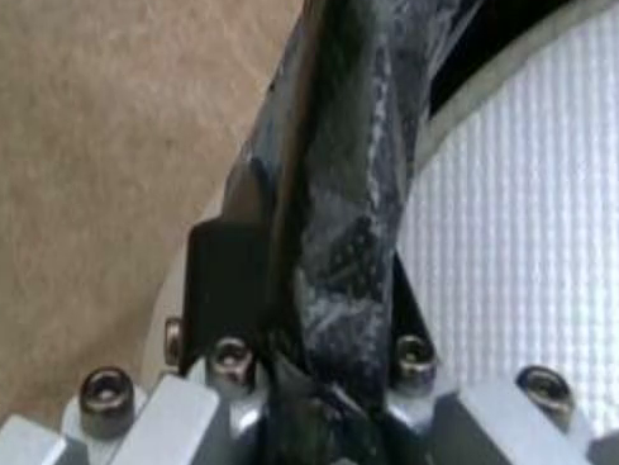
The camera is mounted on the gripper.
camera depth of the spot at column 9, row 127 (inches) = 16
distance camera to the spot at column 86, row 48 (inches) = 17
the spot at column 143, row 14 vs the spot at column 14, row 342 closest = spot at column 14, row 342
